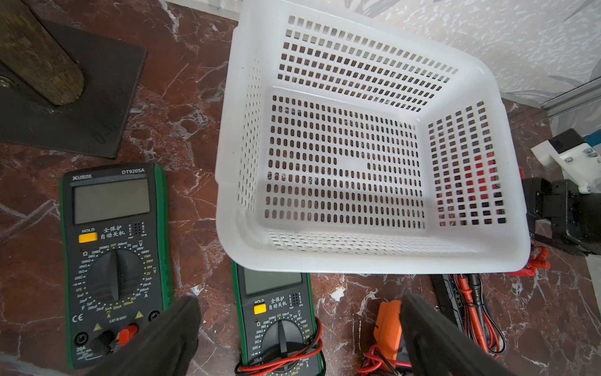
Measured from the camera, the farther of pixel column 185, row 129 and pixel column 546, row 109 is pixel column 546, row 109.
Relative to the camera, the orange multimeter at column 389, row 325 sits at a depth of 24.3 centimeters.
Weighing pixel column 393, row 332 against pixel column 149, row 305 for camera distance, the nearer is pixel column 149, row 305.
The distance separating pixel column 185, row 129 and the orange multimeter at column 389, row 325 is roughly 33.3 centimeters.
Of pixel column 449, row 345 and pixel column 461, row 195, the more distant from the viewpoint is pixel column 461, row 195.
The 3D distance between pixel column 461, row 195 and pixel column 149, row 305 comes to 41.2 centimeters.
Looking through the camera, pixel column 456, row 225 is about 31.2 centimeters away.
